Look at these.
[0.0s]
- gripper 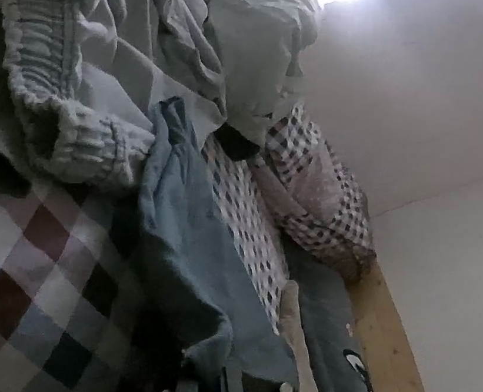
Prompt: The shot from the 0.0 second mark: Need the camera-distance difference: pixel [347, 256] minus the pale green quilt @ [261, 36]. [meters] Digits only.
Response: 0.78

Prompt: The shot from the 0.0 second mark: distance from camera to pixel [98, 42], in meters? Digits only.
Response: 0.23

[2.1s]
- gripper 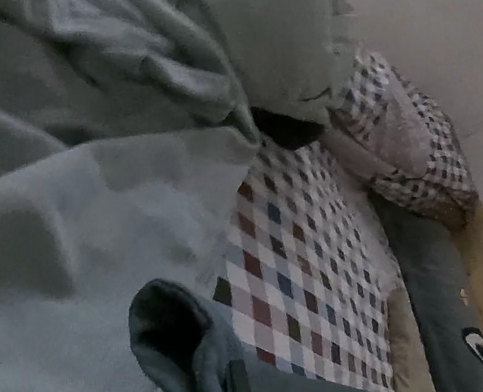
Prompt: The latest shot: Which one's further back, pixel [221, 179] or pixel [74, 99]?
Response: pixel [221, 179]

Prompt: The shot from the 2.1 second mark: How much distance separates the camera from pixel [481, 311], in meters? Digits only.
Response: 1.00

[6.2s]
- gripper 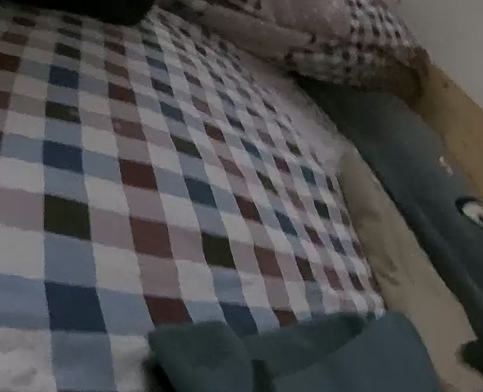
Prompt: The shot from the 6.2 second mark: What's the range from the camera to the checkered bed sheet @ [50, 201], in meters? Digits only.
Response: 0.16

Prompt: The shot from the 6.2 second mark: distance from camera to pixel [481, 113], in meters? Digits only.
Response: 0.93

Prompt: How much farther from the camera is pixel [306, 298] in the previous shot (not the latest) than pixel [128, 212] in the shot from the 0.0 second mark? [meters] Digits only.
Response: 0.12

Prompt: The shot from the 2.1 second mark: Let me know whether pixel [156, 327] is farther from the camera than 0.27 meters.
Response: no

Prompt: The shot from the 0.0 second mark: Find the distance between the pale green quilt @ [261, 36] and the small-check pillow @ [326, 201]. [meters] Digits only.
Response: 0.73

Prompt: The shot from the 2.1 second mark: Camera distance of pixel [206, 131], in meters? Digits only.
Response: 0.26

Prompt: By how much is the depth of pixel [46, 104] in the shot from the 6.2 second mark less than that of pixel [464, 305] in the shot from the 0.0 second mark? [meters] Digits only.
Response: 1.07

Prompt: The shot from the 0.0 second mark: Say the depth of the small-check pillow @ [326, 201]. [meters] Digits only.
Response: 1.22

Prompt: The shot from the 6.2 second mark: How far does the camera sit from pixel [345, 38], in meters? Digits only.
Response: 0.78

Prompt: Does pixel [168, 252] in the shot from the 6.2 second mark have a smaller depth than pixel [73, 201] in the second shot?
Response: no

